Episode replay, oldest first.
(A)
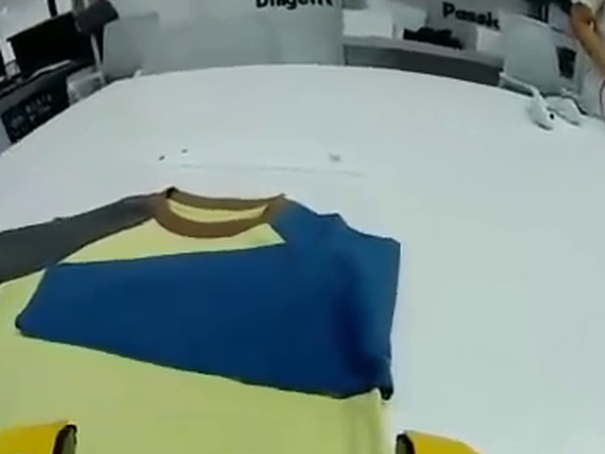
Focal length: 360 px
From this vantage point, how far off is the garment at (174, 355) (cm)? Approximately 21.5 cm.
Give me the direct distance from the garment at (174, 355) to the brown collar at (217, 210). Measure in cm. I'd say 16.6 cm.
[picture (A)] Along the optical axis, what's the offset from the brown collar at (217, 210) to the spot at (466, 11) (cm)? Looks like 170.0 cm.
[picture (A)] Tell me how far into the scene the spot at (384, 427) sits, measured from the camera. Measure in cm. Roughly 17.5 cm.
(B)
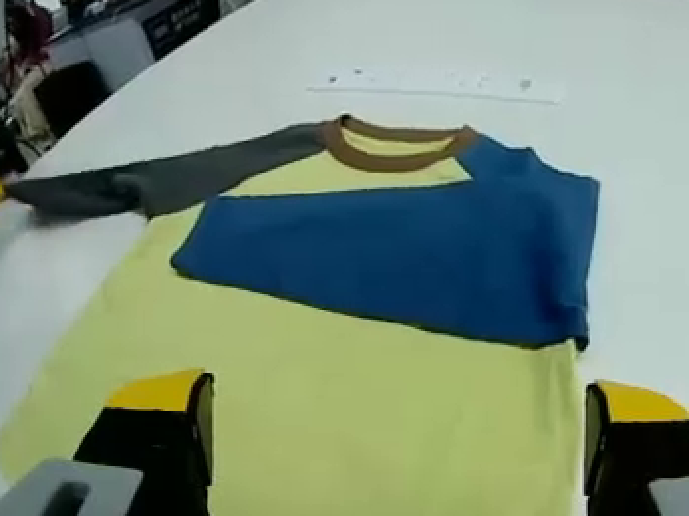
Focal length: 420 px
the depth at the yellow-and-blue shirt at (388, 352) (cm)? Estimated at 23.0 cm.
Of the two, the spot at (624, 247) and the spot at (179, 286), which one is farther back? Farther: the spot at (179, 286)
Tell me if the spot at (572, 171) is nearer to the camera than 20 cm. no
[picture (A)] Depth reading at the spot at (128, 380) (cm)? The depth is 19.7 cm.
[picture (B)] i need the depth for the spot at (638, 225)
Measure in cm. It's roughly 24.0 cm from the lens.
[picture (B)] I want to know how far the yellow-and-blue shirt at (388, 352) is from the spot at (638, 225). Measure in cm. It's about 19.3 cm.
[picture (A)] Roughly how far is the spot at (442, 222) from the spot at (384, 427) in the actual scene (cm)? That's roughly 21.9 cm.
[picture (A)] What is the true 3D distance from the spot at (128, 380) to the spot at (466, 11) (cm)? The distance is about 280.0 cm.
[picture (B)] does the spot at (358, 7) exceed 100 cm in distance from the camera no
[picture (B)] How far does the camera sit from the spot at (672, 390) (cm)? 16.7 cm.
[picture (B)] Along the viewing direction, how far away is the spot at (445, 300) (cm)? It's roughly 24.1 cm from the lens.
